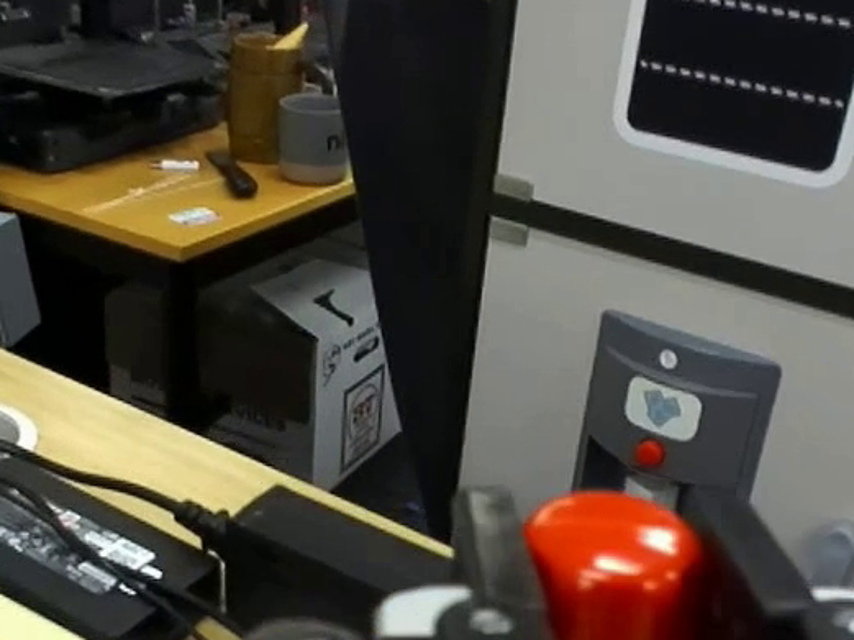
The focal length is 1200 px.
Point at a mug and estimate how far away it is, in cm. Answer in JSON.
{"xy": [308, 112], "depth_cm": 137.6}
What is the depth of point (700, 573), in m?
0.155
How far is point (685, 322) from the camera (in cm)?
68.6
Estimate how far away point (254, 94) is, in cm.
141.5
